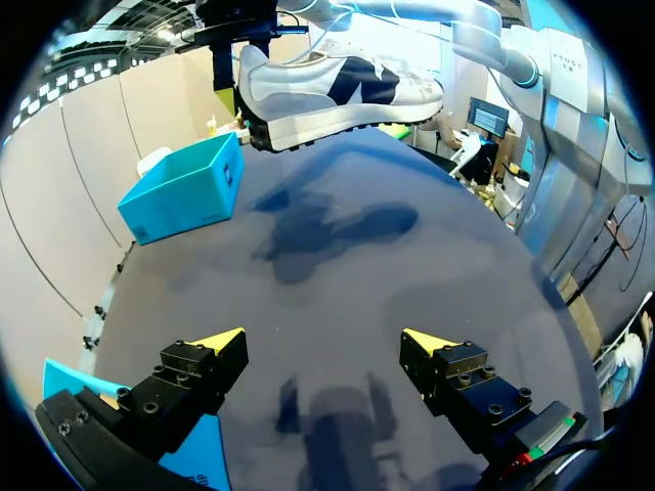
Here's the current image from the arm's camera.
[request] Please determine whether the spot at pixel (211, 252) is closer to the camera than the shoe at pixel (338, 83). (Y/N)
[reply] N
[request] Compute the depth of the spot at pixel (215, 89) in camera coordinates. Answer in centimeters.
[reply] Looks like 15.0 centimeters.
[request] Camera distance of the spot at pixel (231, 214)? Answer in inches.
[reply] I'd say 19.1 inches.
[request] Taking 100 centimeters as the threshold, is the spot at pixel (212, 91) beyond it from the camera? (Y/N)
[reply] Y
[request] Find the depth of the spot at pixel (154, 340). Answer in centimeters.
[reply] Approximately 25.7 centimeters.
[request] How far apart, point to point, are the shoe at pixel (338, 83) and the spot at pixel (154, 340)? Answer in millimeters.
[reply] Around 447 millimeters.
